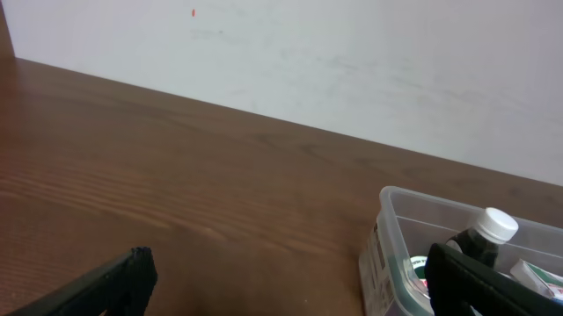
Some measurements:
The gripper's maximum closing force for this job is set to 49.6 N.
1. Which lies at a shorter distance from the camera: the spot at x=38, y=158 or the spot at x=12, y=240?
The spot at x=12, y=240.
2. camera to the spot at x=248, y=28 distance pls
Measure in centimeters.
52.8cm.
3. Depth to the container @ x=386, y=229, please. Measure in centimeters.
24.9cm.
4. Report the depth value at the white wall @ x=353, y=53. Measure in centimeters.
54.0cm.
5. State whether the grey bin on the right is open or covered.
Open at the top
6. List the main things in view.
A brown wooden surface, a white wall, a grey bin with a white-capped dark item and other items inside, and two black gripper fingers are in view.
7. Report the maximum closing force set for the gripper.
The maximum closing force is set to 49.6 N.
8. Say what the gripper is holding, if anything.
Nothing visible
